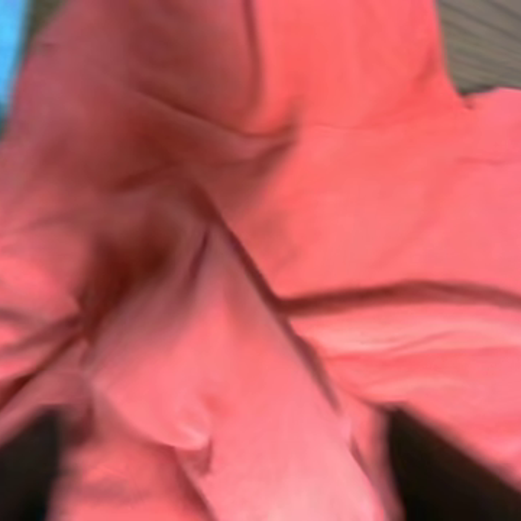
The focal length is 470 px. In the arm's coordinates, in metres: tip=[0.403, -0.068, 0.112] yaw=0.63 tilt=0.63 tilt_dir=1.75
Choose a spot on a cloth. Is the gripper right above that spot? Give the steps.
Cloth: pixel (294, 243)
Going straight down, the gripper lands at: (140, 363)
Error right in the image ~ 0.075 m
Error up in the image ~ 0.058 m
Image right, in the arm's axes = (cos(yaw), sin(yaw)) = (cos(0.63), sin(0.63)) = (0.808, 0.589)
Image up, in the arm's axes = (-sin(yaw), cos(yaw)) = (-0.589, 0.808)
Move = error right * image right + error up * image up = 0.075 * (0.808, 0.589) + 0.058 * (-0.589, 0.808) = (0.026, 0.091) m
New position = tip + move = (0.403, -0.068) + (0.026, 0.091) = (0.429, 0.023) m
Distance to move = sqrt(0.026**2 + 0.091**2) = 0.095 m
Lined up (within 0.02 m)? 0.095 >= 0.02, so no
